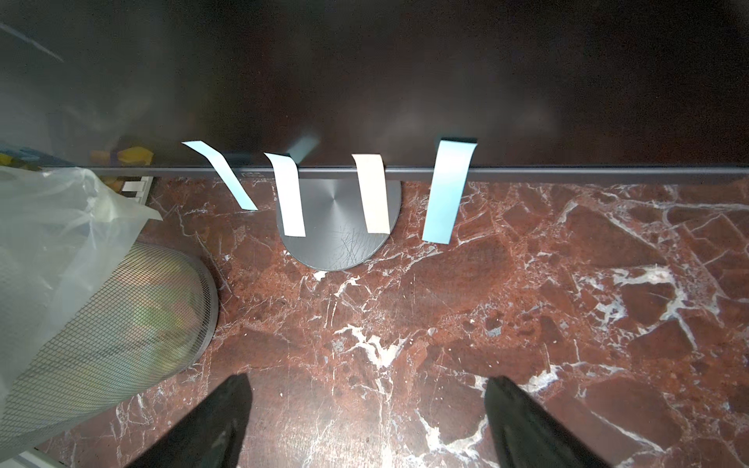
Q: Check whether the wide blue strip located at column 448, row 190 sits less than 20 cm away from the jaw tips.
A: yes
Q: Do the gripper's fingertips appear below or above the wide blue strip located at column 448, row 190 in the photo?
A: below
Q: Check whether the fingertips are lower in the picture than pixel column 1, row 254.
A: yes
